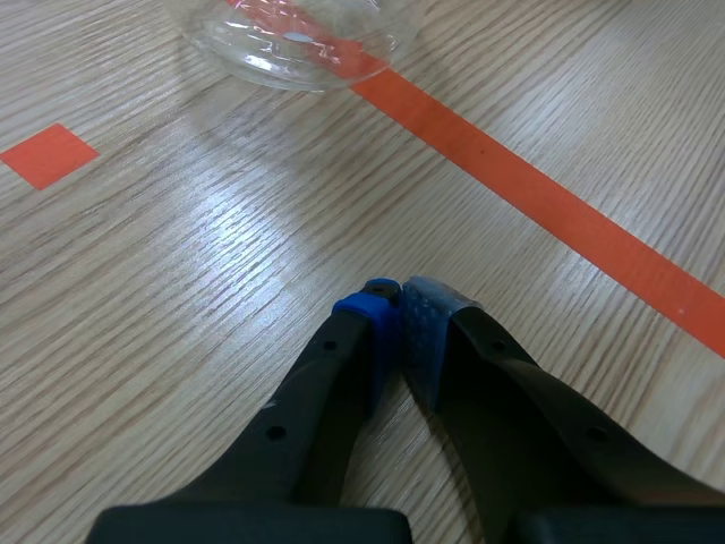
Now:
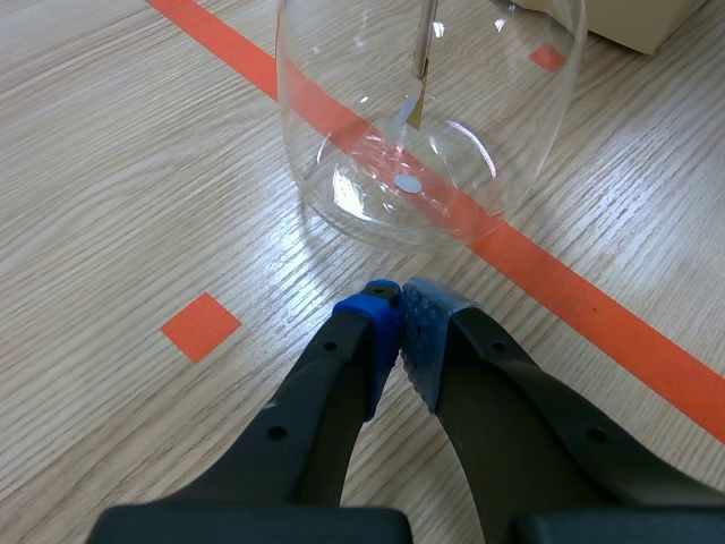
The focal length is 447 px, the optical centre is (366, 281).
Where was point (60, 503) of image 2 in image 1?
out of view
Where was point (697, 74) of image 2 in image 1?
out of view
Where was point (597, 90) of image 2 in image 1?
out of view
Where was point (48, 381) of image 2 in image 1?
out of view
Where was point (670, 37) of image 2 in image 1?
out of view
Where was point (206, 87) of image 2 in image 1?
out of view
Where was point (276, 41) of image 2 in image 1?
out of view
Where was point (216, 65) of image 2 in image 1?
out of view
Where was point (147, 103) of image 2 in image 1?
out of view
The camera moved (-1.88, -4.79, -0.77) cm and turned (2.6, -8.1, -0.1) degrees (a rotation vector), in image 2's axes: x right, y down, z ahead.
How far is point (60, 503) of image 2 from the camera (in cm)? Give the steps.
Same point in image 1: out of view, so can't triangulate
Depth ~ 12.7 cm
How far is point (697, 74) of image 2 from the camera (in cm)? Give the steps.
Same point in image 1: out of view, so can't triangulate
Depth ~ 22.0 cm
